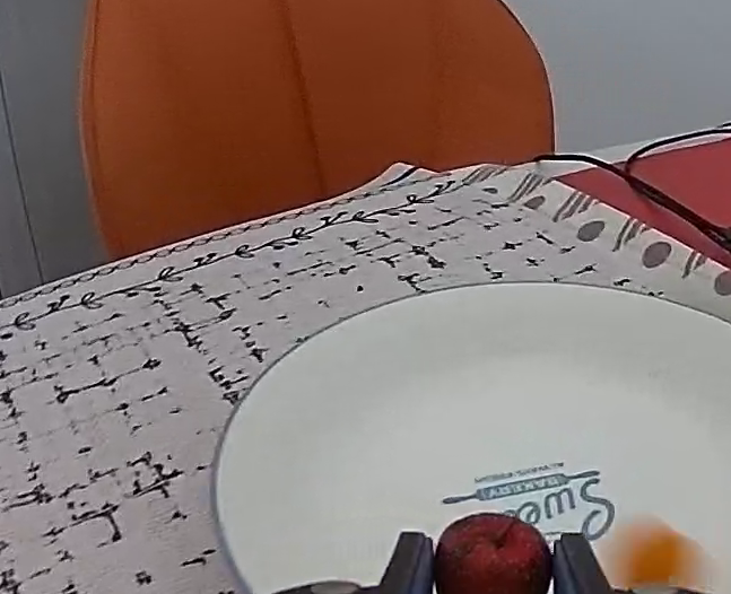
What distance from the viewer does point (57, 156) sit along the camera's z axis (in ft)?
5.168

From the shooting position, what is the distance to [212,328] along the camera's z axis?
38.8 cm

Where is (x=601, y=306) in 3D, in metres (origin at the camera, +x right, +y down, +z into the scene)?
(0.093, 0.003, 0.325)

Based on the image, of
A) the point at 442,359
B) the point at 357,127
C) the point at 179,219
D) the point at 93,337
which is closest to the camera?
the point at 442,359

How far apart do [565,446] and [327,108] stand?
57.3 centimetres

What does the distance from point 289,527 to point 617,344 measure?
0.149 m

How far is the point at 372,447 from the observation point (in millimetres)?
295

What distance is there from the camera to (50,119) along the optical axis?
1541mm

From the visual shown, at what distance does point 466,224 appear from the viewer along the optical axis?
0.467m

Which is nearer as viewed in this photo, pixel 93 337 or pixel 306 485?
pixel 306 485

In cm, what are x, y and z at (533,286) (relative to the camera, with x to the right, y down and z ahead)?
(6.7, -0.5, 33.4)

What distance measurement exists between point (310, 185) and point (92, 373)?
46.1 cm

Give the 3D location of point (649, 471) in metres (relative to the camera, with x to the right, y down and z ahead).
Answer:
(0.099, 0.061, 0.279)

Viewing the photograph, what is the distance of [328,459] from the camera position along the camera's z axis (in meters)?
0.284

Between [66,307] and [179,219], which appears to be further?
[179,219]

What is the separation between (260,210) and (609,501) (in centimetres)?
52.7

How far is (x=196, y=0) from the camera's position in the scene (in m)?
0.707

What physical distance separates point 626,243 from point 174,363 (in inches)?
9.45

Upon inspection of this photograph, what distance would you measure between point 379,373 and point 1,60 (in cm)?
141.8

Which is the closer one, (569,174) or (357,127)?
(569,174)

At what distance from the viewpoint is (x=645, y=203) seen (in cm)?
50.6

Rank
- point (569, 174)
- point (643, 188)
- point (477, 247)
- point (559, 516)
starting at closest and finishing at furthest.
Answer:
1. point (559, 516)
2. point (477, 247)
3. point (643, 188)
4. point (569, 174)

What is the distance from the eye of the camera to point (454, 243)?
1.465 feet
